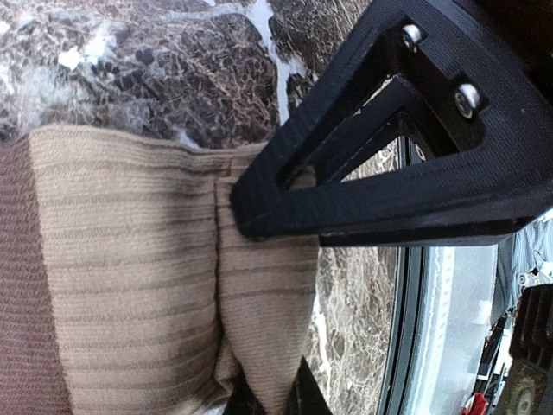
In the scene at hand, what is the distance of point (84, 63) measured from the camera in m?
0.063

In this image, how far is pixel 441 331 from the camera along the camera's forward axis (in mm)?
232

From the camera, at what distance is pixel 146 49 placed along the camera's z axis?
0.246 ft

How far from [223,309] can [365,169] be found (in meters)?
0.103

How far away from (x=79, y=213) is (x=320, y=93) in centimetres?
6.6

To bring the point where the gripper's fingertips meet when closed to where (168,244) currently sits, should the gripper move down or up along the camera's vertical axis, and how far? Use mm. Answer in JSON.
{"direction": "up", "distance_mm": 42}

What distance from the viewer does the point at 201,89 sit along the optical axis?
0.088 m

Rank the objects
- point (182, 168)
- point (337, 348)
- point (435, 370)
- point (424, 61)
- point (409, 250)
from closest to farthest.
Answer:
point (424, 61) → point (182, 168) → point (337, 348) → point (409, 250) → point (435, 370)

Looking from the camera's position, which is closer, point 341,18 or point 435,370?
point 341,18

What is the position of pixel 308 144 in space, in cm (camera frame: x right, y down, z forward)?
(1.0, -1.6, 7.2)

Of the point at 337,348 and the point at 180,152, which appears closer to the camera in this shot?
the point at 180,152

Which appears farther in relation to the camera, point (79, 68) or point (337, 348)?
point (337, 348)

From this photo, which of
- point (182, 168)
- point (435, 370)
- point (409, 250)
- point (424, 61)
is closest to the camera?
point (424, 61)

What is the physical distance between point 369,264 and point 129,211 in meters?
0.121

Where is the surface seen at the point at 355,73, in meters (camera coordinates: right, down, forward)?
(0.021, -0.032, 0.065)

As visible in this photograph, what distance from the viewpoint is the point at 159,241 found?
7.4 centimetres

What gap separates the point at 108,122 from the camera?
0.069 m

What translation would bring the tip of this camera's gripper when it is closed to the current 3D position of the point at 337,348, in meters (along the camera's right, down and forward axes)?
(0.031, 0.016, 0.041)

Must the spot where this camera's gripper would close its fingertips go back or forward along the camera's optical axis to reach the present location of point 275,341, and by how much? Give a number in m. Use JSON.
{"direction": "back", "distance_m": 0.019}

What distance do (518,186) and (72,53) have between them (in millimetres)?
107

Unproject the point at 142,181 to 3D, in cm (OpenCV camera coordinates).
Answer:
(-3.3, -0.7, 7.2)

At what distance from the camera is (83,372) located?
0.058 metres

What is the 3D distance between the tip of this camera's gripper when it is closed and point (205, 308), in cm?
3.3

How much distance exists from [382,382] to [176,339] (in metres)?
0.158

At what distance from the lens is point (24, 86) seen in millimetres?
53

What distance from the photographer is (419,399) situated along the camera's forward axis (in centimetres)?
21.1

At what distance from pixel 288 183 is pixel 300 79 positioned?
0.206 feet
